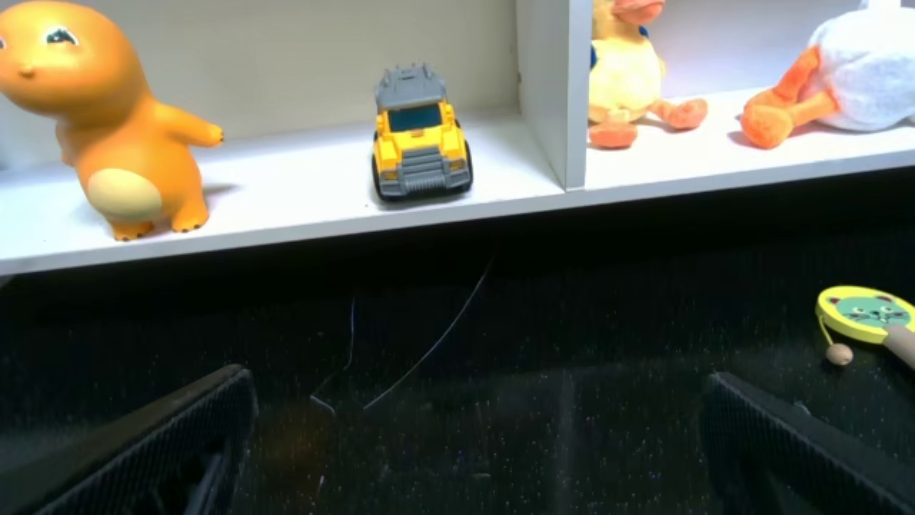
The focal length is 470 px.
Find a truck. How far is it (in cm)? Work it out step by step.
Position in the image: (421, 159)
Endpoints: (375, 137), (460, 125)
Size in the image = √((460 - 375)² + (137 - 125)²) = 86 px
Real size ≈ 5.3 cm
Distance from the camera = focal length · real size / size in the image = 470 · 5.3 / 86 = 29.0 cm
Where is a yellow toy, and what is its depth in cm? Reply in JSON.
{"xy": [626, 72], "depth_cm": 32.4}
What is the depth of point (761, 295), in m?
0.340
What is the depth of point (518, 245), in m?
0.431
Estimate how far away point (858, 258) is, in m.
0.361
